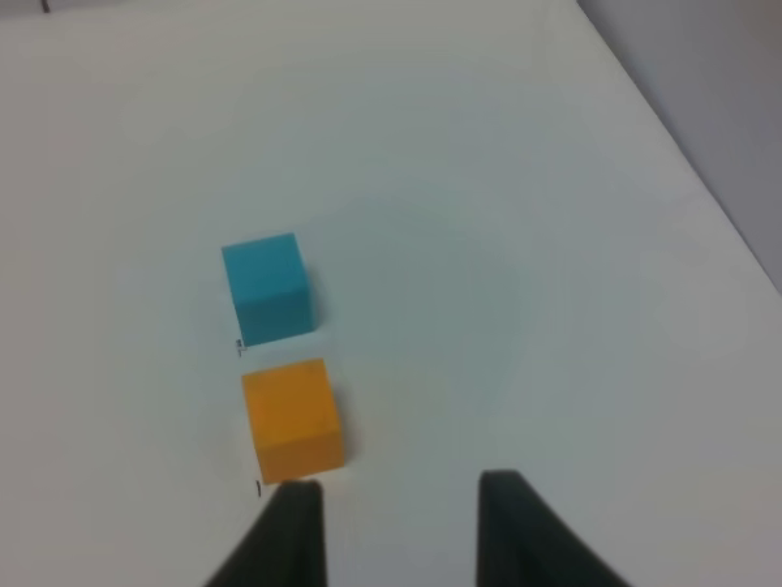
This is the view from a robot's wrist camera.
Prompt: So in this frame, is the blue cube at <265, 268> off to the left or the right of the gripper?
Response: left

Prompt: On which side of the gripper does the orange block at <293, 418> appear in the picture, right or left?
Response: left

Prompt: Tell me if the blue cube at <265, 268> is up or down from the orange block at <293, 418> in this photo.
Response: up

Prompt: Suppose the gripper extends 5 inches forward. Do the fingertips end up short of the point level with the orange block at <293, 418>? (Y/N)
Response: Y

